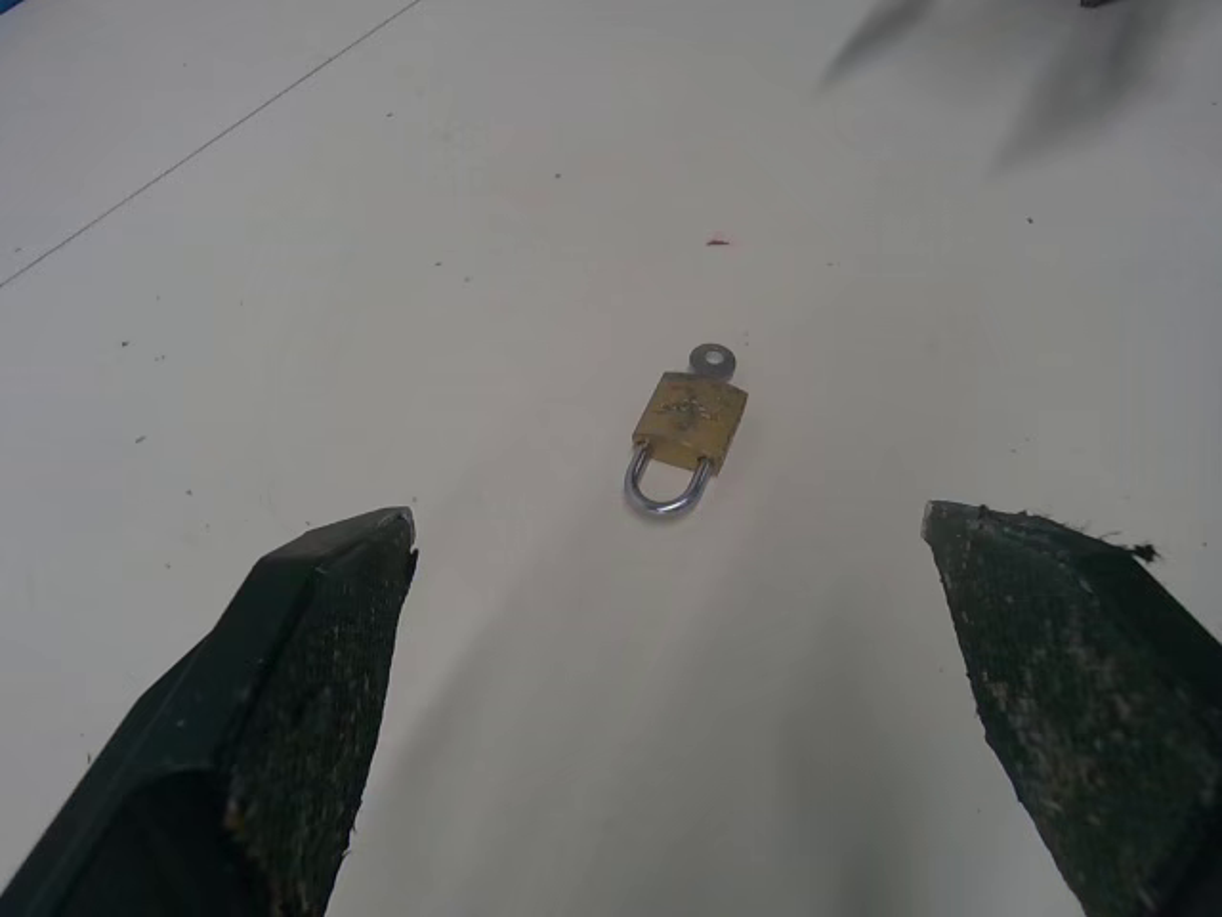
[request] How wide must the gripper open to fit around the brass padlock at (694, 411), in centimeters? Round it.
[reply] 2 centimeters
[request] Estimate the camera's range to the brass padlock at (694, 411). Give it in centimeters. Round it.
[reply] 19 centimeters
